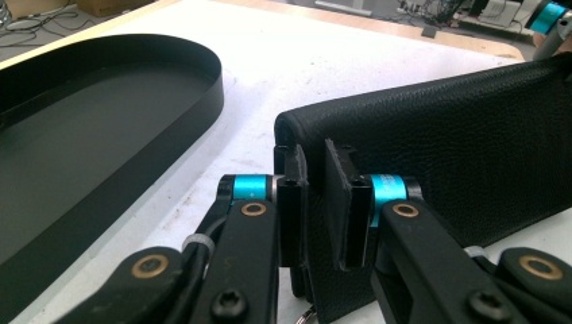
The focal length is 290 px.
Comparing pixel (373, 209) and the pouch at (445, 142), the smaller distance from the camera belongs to pixel (373, 209).
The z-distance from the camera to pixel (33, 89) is 24.5cm.
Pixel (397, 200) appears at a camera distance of 7.5cm.
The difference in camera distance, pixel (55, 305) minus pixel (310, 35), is -25.0cm.
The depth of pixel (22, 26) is 187.1cm.
